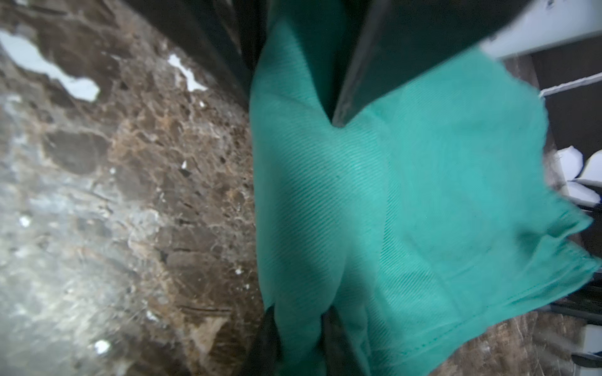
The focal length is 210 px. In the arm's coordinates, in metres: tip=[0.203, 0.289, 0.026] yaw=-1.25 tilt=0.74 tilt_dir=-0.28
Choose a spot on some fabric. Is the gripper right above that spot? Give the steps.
Fabric: at (414, 225)
Going straight down, the gripper lands at: (299, 312)
Offset right in the picture ≈ 0.087 m
Offset up in the picture ≈ 0.037 m
Picture right, in the arm's axes = (cos(yaw), sin(yaw)) = (cos(-1.25), sin(-1.25)) = (0.315, -0.949)
Picture up, in the arm's axes = (-sin(yaw), cos(yaw)) = (0.949, 0.315)
Move = offset right · picture right + offset up · picture up = 0.087 · (0.315, -0.949) + 0.037 · (0.949, 0.315) = (0.063, -0.071) m
Target = tip + move = (0.203, 0.289) + (0.063, -0.071) = (0.266, 0.218) m
Length of the move = √(0.063² + (-0.071)²) = 0.095 m
Lined up (within 0.02 m)? 0.095 ≥ 0.02, so no
